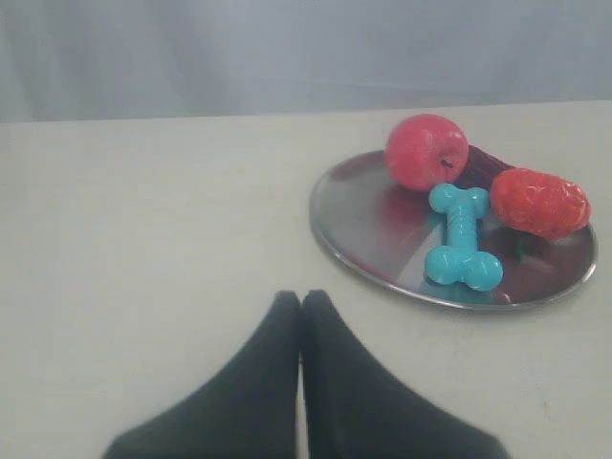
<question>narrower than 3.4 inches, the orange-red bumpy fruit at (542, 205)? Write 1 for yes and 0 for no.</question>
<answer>1</answer>
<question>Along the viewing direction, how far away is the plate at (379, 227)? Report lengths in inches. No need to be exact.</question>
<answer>17 inches.</answer>
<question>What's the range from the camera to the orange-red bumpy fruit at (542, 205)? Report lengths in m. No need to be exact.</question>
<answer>Somewhere near 0.38 metres.</answer>
